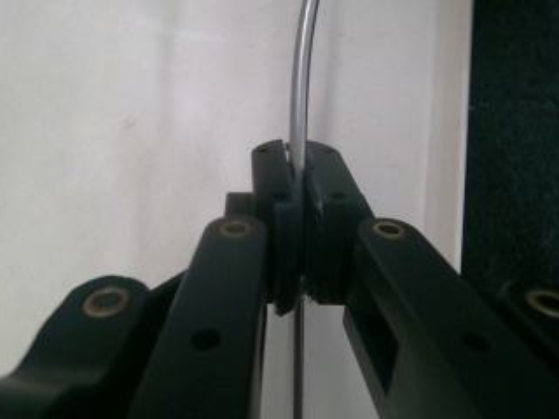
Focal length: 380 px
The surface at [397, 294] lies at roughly six centimetres from the camera.
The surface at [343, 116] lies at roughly sixteen centimetres from the camera.
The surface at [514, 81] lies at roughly nineteen centimetres from the camera.
